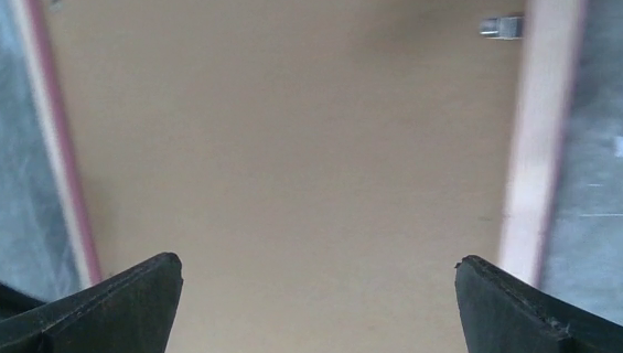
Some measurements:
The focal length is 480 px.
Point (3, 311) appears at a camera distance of 14.5 inches.
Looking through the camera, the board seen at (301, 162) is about 10.3 inches away.
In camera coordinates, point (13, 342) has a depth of 3.1 inches.
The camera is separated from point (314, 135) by 9.9 inches.
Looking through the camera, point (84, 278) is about 16.7 inches away.
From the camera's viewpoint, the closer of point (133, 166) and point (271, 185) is point (271, 185).
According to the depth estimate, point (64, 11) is 13.1 inches from the camera.
